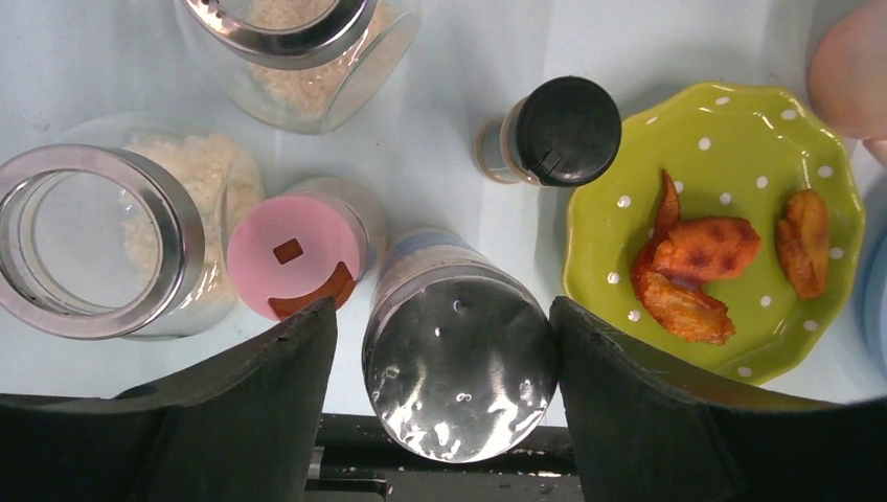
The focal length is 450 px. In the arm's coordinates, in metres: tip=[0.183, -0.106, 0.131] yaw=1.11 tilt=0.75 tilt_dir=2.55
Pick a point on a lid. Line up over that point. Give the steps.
Lid: at (568, 130)
Where the gripper would land: (441, 309)
Error right in the image ≈ 0.049 m
Error up in the image ≈ 0.061 m
Image right, in the arm's axes = (cos(yaw), sin(yaw)) = (cos(1.11), sin(1.11)) = (0.445, 0.896)
Image up, in the arm's axes = (-sin(yaw), cos(yaw)) = (-0.896, 0.445)
Move = error right · image right + error up · image up = 0.049 · (0.445, 0.896) + 0.061 · (-0.896, 0.445) = (-0.033, 0.071) m
Target = tip + move = (0.183, -0.106) + (-0.033, 0.071) = (0.150, -0.035) m
Distance to move = √((-0.033)² + 0.071²) = 0.078 m
Lined up already (within 0.02 m)? 0.078 ≥ 0.02, so no
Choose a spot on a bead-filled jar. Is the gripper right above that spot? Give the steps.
Bead-filled jar: at (300, 56)
Where the gripper would land: (441, 309)
Error right in the image ≈ -0.047 m
Error up in the image ≈ 0.086 m
Image right, in the arm's axes = (cos(yaw), sin(yaw)) = (cos(1.11), sin(1.11)) = (0.445, 0.896)
Image up, in the arm's axes = (-sin(yaw), cos(yaw)) = (-0.896, 0.445)
Move = error right · image right + error up · image up = -0.047 · (0.445, 0.896) + 0.086 · (-0.896, 0.445) = (-0.098, -0.004) m
Target = tip + move = (0.183, -0.106) + (-0.098, -0.004) = (0.085, -0.110) m
Distance to move = √((-0.098)² + (-0.004)²) = 0.098 m
Lined up (within 0.02 m)? 0.098 ≥ 0.02, so no
